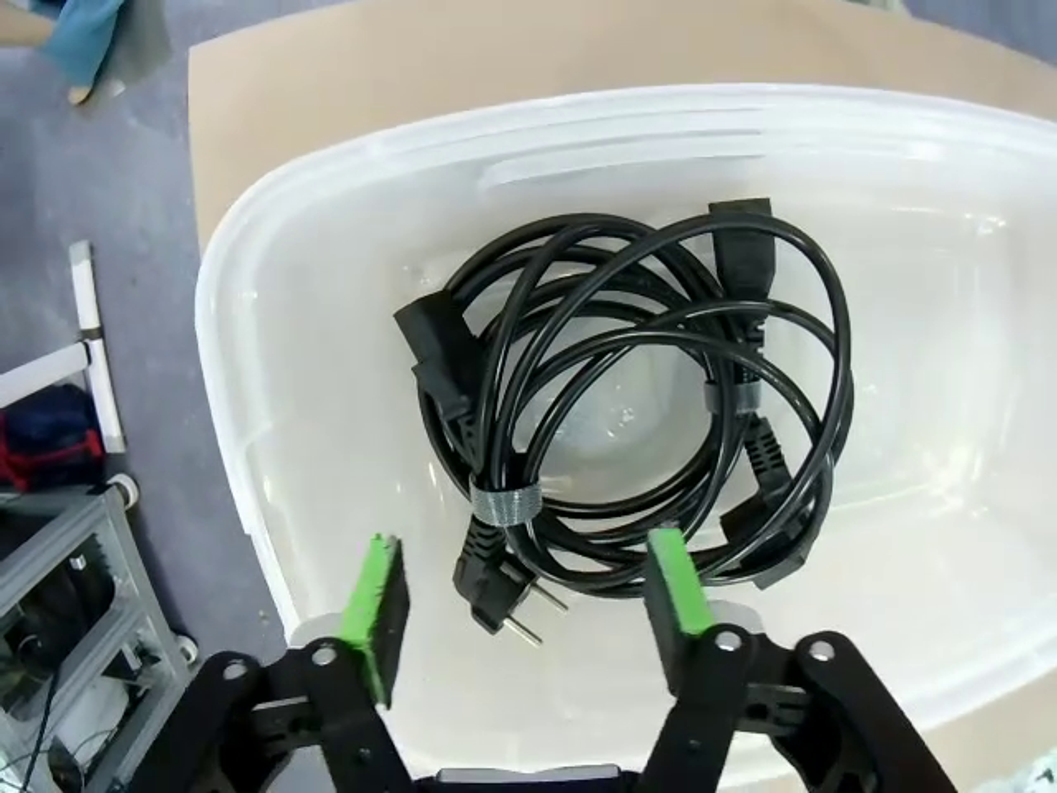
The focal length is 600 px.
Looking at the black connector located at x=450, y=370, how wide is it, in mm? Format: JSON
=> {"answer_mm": 24}
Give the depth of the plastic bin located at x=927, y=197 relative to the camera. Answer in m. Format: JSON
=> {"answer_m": 0.200}
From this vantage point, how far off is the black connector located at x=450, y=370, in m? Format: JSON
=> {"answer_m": 0.194}
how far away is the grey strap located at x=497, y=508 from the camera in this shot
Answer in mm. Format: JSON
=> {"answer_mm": 192}
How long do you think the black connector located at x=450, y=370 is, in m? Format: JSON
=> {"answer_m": 0.041}
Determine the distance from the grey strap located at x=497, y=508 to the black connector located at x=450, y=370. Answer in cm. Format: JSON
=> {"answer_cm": 4.7}
